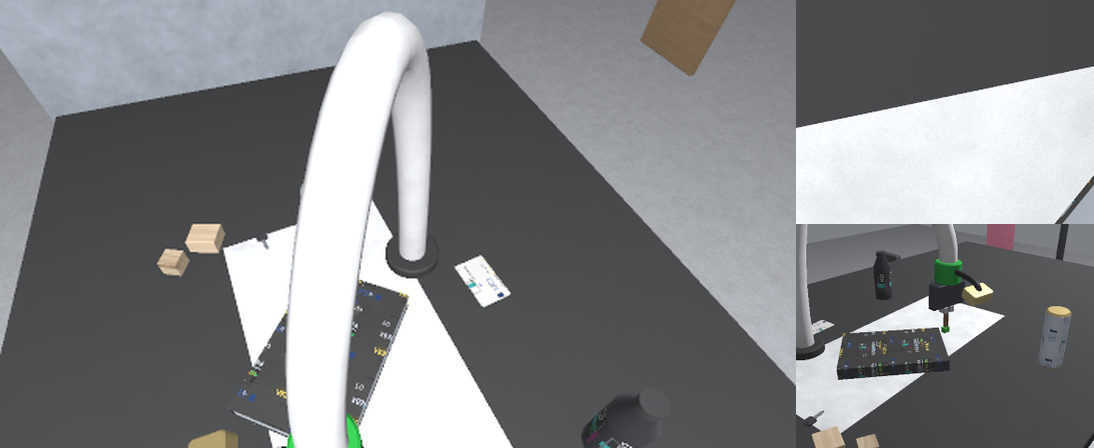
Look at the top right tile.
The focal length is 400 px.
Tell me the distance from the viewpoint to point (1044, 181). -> 14.6 cm.
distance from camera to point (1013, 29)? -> 13.1 cm.
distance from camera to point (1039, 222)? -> 15.1 cm.
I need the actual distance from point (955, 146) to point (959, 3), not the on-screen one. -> 4.9 cm.
